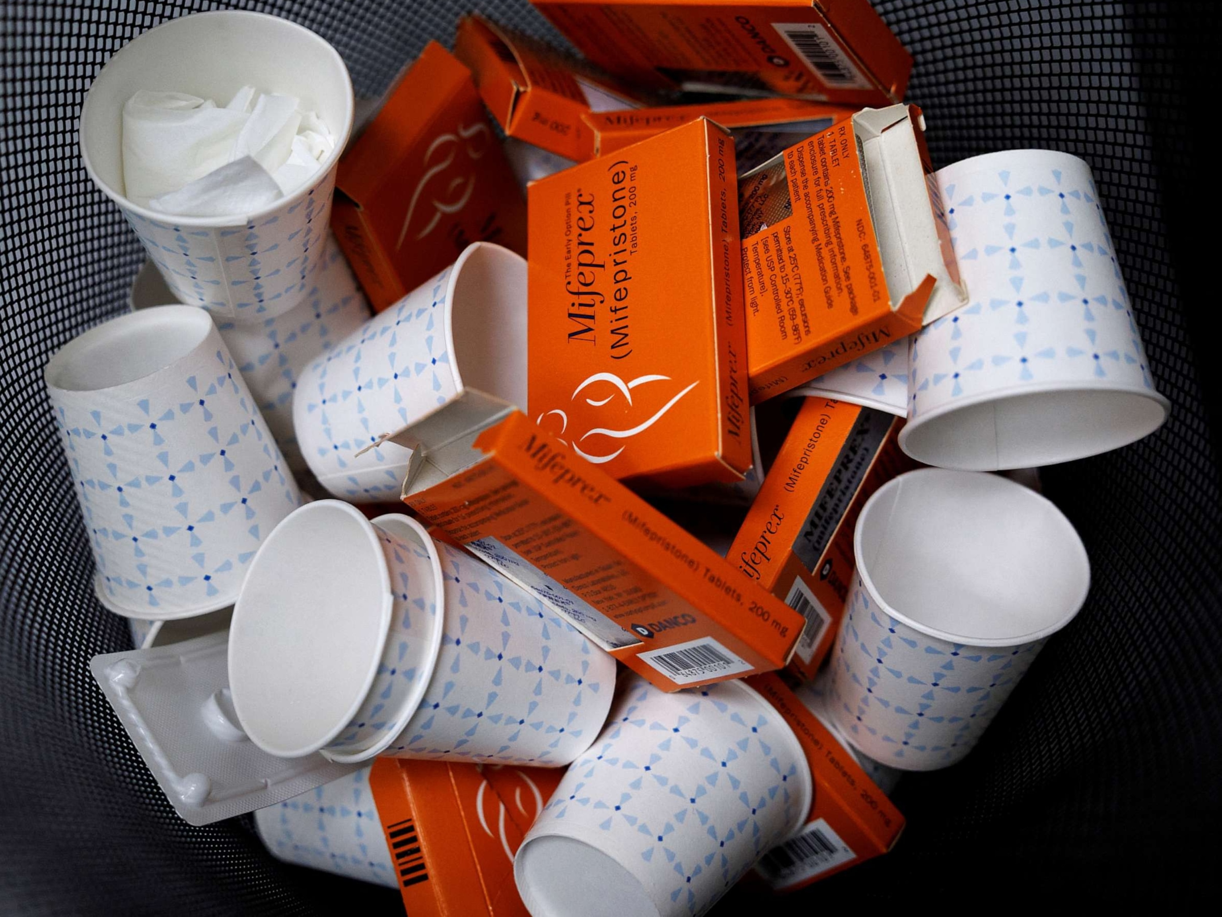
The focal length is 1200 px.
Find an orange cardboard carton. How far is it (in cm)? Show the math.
Position in the image: (598, 554)
Opposite edges: (418, 444), (777, 668)
Size in pixels = √((777 - 418)² + (668 - 444)²) = 423 px
Physical size ≈ 8.4 cm
Depth = focal length × physical size / size in pixels = 1200 × 8.4 / 423 = 23.8 cm
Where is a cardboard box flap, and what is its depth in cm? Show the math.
Position in the image: (904, 210)
Opposite edges: (878, 110), (931, 320)
Size in pixels = √((931 - 878)² + (320 - 110)²) = 217 px
Physical size ≈ 4.7 cm
Depth = focal length × physical size / size in pixels = 1200 × 4.7 / 217 = 26.0 cm
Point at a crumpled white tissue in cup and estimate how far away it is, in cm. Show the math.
Position in the image: (219, 152)
Opposite edges: (123, 157), (334, 145)
Size in pixels = √((334 - 123)² + (157 - 145)²) = 211 px
Physical size ≈ 4.9 cm
Depth = focal length × physical size / size in pixels = 1200 × 4.9 / 211 = 27.9 cm
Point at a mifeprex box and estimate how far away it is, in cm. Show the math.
Position in the image: (641, 309)
Opposite edges: (637, 145), (651, 482)
Size in pixels = √((651 - 637)² + (482 - 145)²) = 337 px
Physical size ≈ 7.7 cm
Depth = focal length × physical size / size in pixels = 1200 × 7.7 / 337 = 27.4 cm
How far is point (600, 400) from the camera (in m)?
0.274
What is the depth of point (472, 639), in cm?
25.6
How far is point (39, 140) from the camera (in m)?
0.313
